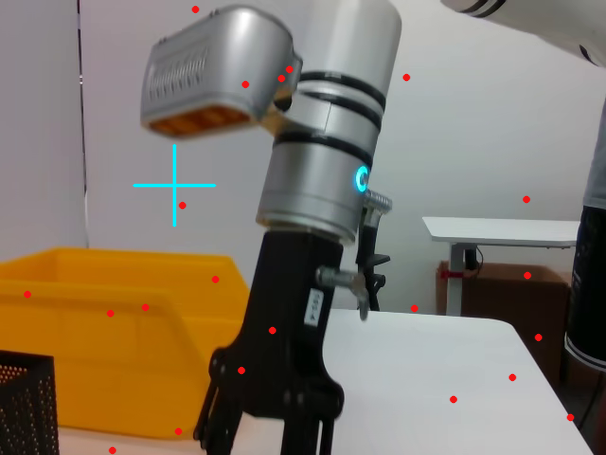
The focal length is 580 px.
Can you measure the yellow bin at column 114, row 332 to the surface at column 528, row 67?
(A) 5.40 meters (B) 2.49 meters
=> (B) 2.49 meters
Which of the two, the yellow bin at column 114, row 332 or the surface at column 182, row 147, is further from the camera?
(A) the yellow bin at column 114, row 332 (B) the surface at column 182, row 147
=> (B) the surface at column 182, row 147
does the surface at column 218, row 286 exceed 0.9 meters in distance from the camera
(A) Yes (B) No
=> (B) No
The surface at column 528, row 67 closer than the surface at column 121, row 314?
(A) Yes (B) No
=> (B) No
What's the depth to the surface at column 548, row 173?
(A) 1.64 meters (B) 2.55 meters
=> (B) 2.55 meters
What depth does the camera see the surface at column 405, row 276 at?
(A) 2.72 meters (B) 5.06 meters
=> (A) 2.72 meters
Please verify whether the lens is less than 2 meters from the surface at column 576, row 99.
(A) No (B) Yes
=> (A) No
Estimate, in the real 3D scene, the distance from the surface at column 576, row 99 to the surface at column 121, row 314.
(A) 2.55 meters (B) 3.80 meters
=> (A) 2.55 meters
